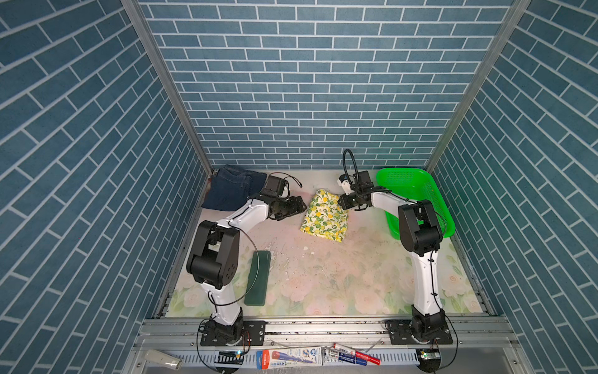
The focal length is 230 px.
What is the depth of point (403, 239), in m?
0.640
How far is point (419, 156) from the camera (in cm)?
121.6
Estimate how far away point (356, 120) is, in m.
1.052
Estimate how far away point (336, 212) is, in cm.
105.0
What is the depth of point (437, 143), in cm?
115.0
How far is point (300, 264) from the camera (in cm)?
91.0
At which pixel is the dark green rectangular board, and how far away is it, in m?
(256, 294), 0.811 m
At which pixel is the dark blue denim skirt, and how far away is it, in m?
(229, 186), 1.087 m
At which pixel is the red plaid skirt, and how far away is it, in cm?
(210, 180), 112.3 cm
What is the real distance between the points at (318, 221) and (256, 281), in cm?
34.9
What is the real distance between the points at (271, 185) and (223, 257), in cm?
32.3
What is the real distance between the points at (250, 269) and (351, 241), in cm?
42.1
